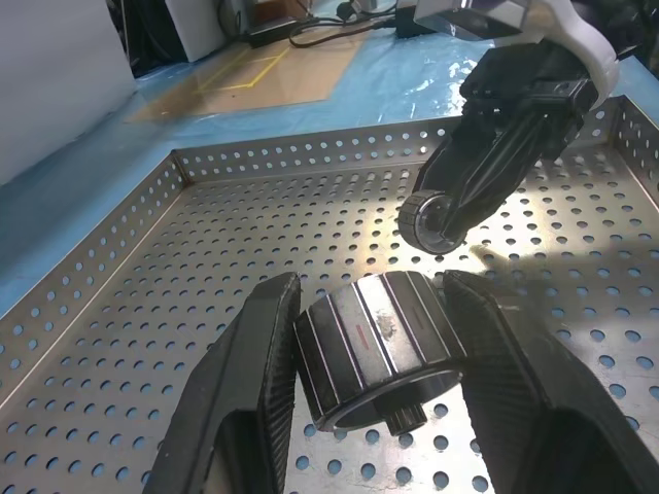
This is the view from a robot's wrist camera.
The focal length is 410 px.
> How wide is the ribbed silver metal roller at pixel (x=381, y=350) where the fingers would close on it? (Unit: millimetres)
34 millimetres
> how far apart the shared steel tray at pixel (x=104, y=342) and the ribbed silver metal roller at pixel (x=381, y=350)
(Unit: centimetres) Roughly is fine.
25 centimetres
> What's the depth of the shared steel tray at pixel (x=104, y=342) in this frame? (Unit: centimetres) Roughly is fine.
27 centimetres
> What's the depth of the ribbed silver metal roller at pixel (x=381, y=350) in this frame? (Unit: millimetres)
81 millimetres
